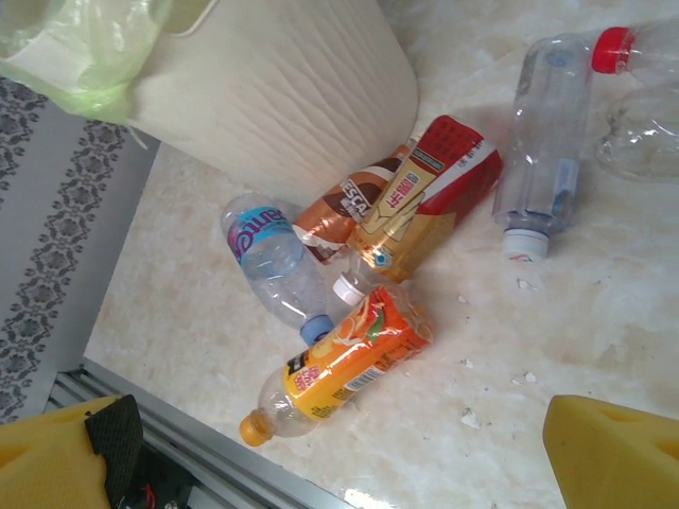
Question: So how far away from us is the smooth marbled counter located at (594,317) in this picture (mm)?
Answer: 300 mm

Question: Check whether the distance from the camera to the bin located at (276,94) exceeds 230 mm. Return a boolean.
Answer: true

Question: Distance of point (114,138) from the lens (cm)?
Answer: 76.3 cm

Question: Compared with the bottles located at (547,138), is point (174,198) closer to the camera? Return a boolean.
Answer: false

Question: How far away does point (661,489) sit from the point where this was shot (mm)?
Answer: 61 mm

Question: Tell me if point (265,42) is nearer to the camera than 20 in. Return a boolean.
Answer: true

